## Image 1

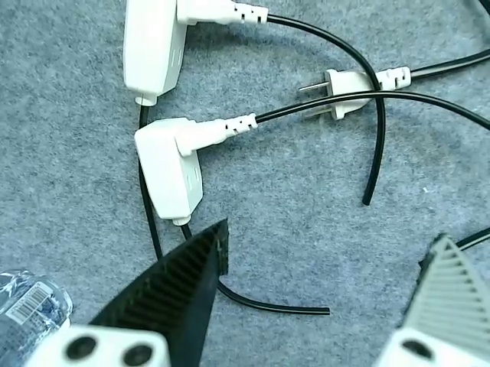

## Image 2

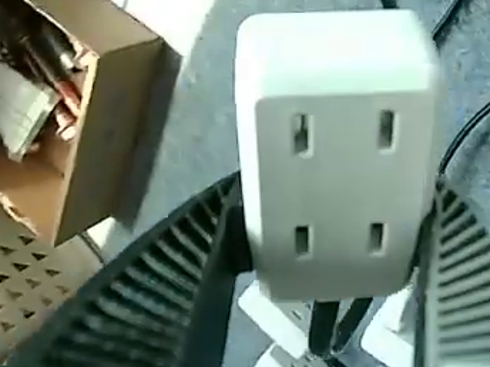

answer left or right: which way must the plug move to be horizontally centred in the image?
Left
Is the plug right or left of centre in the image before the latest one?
Left
